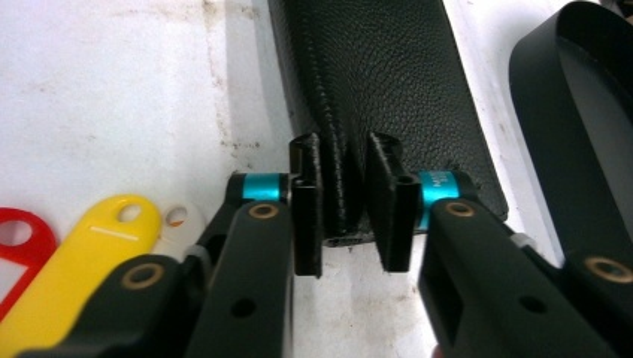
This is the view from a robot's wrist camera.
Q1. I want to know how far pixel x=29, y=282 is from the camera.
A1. About 8 centimetres.

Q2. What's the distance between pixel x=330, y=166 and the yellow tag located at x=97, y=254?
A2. About 7 centimetres.

